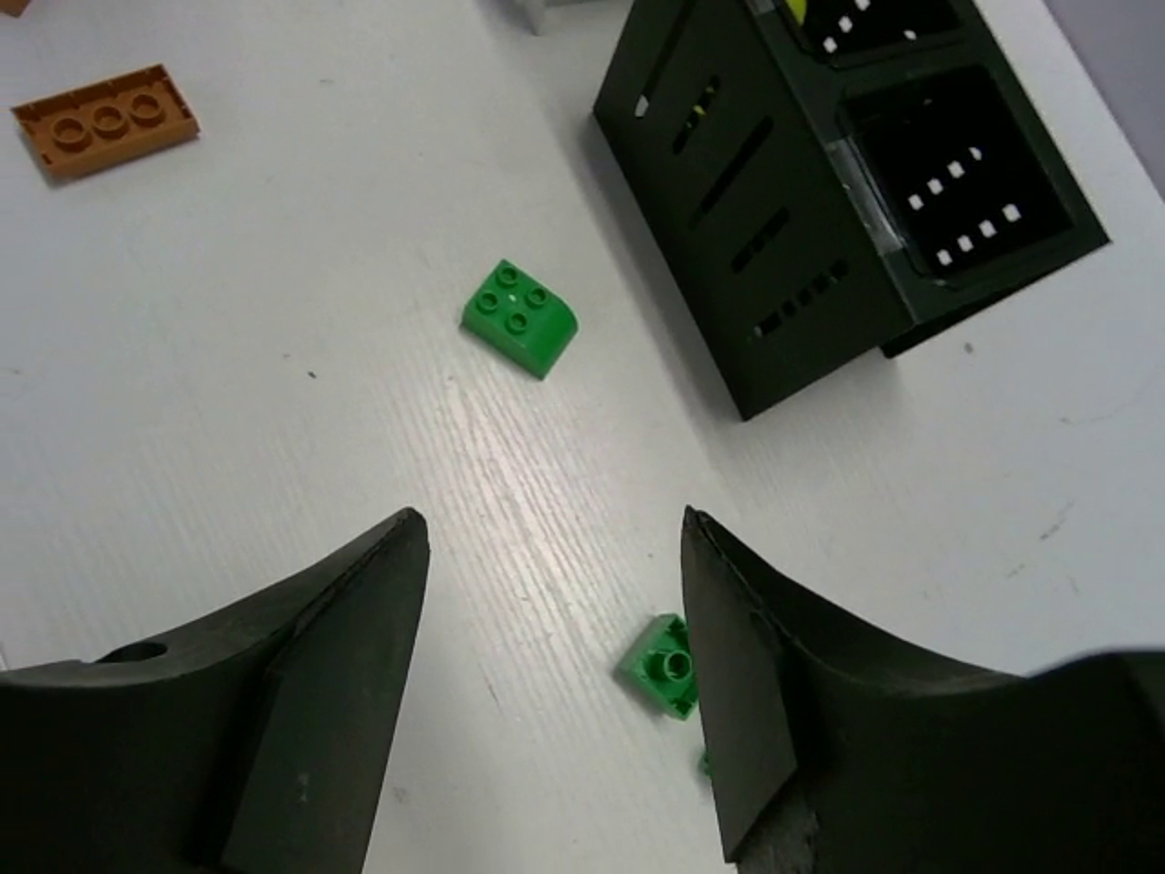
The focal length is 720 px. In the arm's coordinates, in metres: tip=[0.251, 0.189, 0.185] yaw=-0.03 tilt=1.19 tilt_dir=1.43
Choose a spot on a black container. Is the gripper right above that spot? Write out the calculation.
Black container: at (847, 173)
Spot straight below the gripper: (464, 595)
Offset right in the picture ≈ 0.111 m
Offset up in the picture ≈ 0.136 m
Picture right, in the arm's axes = (cos(yaw), sin(yaw)) = (cos(-0.03), sin(-0.03)) = (1.000, -0.030)
Picture up, in the arm's axes = (-sin(yaw), cos(yaw)) = (0.030, 1.000)
Move = offset right × picture right + offset up × picture up = 0.111 × (1.000, -0.030) + 0.136 × (0.030, 1.000) = (0.115, 0.133) m
New position = tip + move = (0.251, 0.189) + (0.115, 0.133) = (0.366, 0.322) m
Length of the move = √(0.115² + 0.133²) = 0.176 m
Lined up (within 0.02 m)? 0.176 ≥ 0.02, so no
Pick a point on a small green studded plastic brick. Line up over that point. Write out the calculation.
Small green studded plastic brick: at (523, 319)
Spot straight below the gripper: (464, 595)
Offset right in the picture ≈ 0.017 m
Offset up in the picture ≈ 0.122 m
Picture right, in the arm's axes = (cos(yaw), sin(yaw)) = (cos(-0.03), sin(-0.03)) = (1.000, -0.030)
Picture up, in the arm's axes = (-sin(yaw), cos(yaw)) = (0.030, 1.000)
Move = offset right × picture right + offset up × picture up = 0.017 × (1.000, -0.030) + 0.122 × (0.030, 1.000) = (0.021, 0.121) m
New position = tip + move = (0.251, 0.189) + (0.021, 0.121) = (0.272, 0.310) m
Length of the move = √(0.021² + 0.121²) = 0.123 m
Lined up before moving (within 0.02 m)? 0.123 ≥ 0.02, so no
